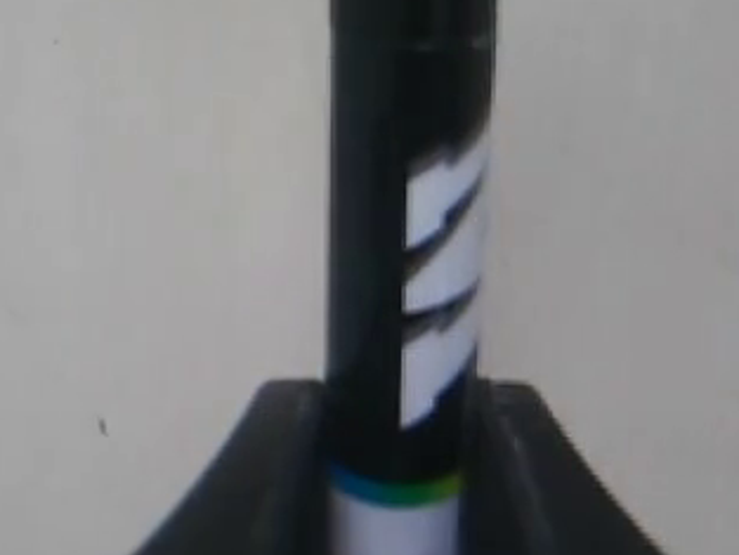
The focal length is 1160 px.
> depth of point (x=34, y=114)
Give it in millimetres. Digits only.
173
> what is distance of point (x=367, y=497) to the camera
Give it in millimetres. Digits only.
106
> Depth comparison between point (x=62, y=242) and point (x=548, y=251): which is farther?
point (x=62, y=242)
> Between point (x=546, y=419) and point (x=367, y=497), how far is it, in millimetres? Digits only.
18
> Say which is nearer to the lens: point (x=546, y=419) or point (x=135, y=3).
point (x=546, y=419)
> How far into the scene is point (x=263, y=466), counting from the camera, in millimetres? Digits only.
98
